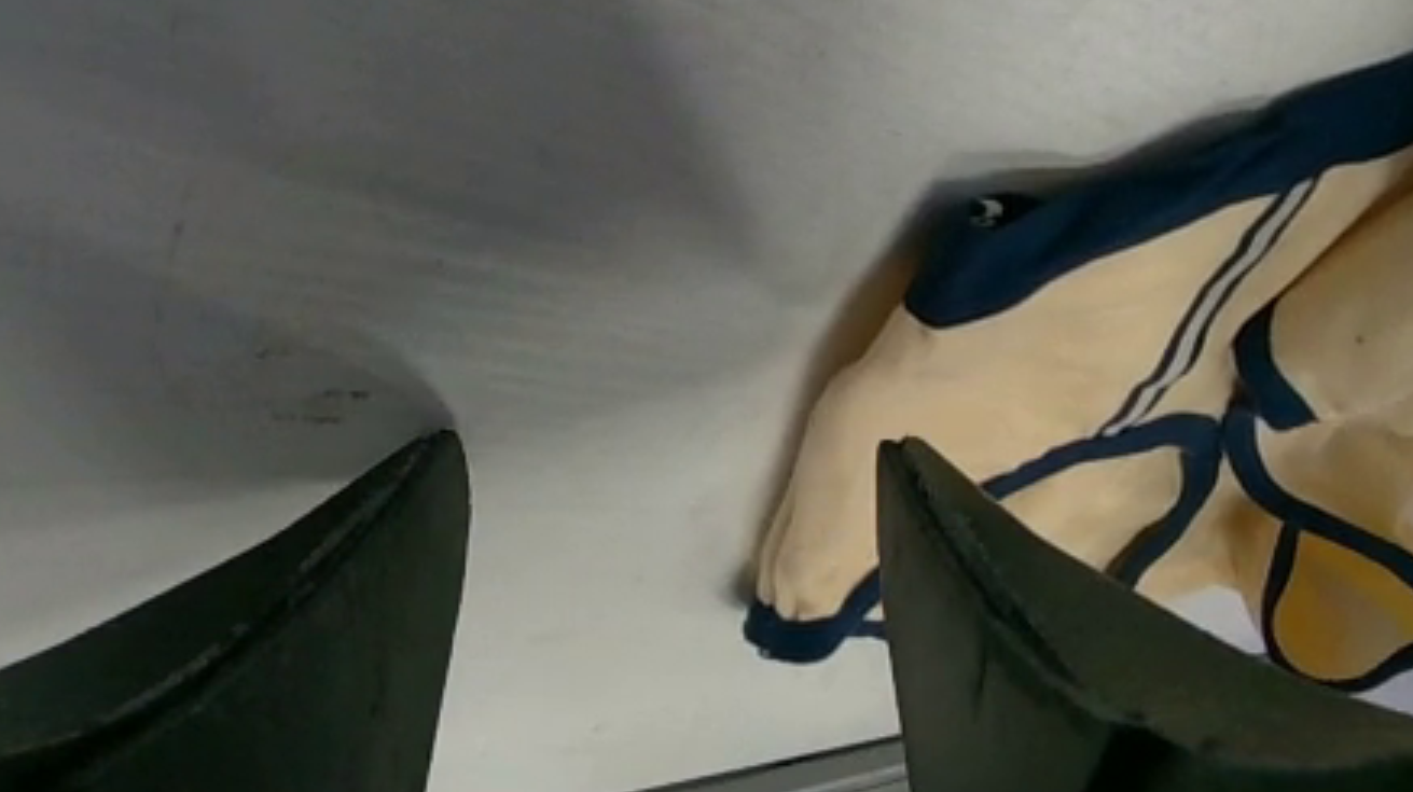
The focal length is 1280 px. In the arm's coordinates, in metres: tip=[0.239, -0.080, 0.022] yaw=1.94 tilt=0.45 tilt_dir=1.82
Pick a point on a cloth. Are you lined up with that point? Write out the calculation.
Cloth: pixel (1236, 363)
Spot straight below the gripper: (634, 376)
Offset right in the picture ≈ 0.109 m
Offset up in the picture ≈ -0.055 m
Picture right, in the arm's axes = (cos(yaw), sin(yaw)) = (cos(1.94), sin(1.94)) = (-0.361, 0.933)
Picture up, in the arm's axes = (-sin(yaw), cos(yaw)) = (-0.933, -0.361)
Move = offset right × picture right + offset up × picture up = 0.109 × (-0.361, 0.933) + (-0.055) × (-0.933, -0.361) = (0.012, 0.122) m
New position = tip + move = (0.239, -0.080) + (0.012, 0.122) = (0.251, 0.042) m
Length of the move = √(0.012² + 0.122²) = 0.123 m
Lined up (within 0.02 m)? 0.123 ≥ 0.02, so no
